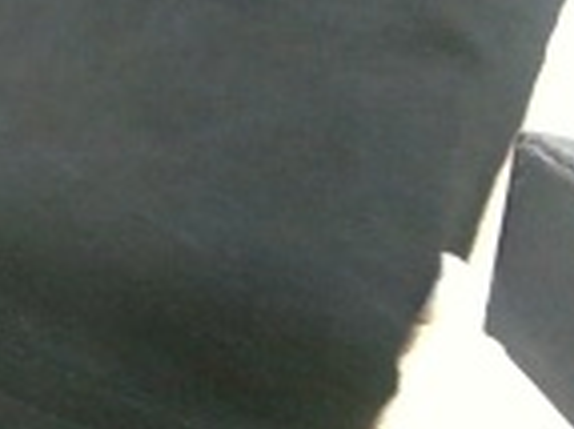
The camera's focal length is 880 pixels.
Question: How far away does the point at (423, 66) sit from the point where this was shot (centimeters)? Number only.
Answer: 14.9

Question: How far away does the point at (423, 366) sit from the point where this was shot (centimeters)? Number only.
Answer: 14.9

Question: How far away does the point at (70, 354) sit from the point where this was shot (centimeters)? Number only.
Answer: 11.4

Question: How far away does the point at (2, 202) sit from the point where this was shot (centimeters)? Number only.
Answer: 11.9

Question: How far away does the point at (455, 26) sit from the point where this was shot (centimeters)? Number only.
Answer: 15.2

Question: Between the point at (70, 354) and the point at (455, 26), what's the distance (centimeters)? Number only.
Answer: 8.3

